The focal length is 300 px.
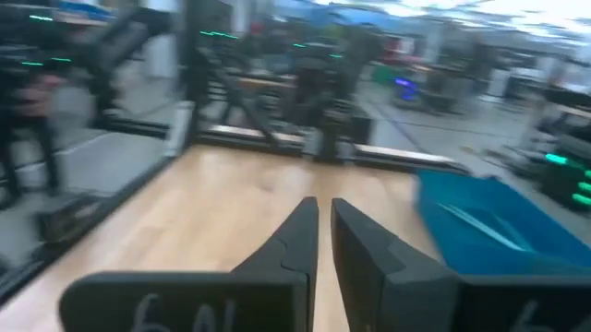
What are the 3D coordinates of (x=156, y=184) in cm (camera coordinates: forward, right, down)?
(55.6, -25.8, 3.9)

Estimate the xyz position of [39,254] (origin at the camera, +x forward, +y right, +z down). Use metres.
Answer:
(0.348, -0.301, 0.106)

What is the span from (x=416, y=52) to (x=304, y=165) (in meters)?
4.326

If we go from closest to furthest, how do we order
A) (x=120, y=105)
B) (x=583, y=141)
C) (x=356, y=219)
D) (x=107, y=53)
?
(x=356, y=219)
(x=107, y=53)
(x=120, y=105)
(x=583, y=141)

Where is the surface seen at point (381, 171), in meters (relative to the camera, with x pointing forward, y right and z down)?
(0.765, 0.223, 0.021)

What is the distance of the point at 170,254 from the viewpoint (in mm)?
388

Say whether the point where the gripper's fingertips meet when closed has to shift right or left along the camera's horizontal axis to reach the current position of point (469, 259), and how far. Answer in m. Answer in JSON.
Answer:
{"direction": "right", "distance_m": 0.226}

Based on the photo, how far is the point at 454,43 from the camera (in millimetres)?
4209

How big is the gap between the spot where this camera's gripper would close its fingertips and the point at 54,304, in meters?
0.340

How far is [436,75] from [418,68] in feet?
0.903

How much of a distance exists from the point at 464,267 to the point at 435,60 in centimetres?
462.5

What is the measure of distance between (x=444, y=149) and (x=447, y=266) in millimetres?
3635

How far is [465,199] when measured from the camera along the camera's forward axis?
61.8cm

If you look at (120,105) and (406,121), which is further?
(406,121)

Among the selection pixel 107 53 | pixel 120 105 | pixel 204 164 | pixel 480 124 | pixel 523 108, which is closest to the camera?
pixel 204 164

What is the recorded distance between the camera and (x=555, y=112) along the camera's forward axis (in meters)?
3.269

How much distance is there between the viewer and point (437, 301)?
0.037 m

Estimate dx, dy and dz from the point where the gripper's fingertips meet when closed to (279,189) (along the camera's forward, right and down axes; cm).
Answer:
(49.1, -4.2, 3.3)

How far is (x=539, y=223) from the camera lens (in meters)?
0.490

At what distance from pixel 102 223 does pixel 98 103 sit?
47.6 cm

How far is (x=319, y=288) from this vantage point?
0.368 meters

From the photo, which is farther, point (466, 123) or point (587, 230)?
point (466, 123)

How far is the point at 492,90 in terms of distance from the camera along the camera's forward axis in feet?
14.057

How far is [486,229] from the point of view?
21.50 inches

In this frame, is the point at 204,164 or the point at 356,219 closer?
the point at 356,219

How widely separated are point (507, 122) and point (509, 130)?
123mm

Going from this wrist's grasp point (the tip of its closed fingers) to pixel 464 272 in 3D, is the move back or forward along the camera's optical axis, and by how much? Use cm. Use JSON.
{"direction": "forward", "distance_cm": 30.2}
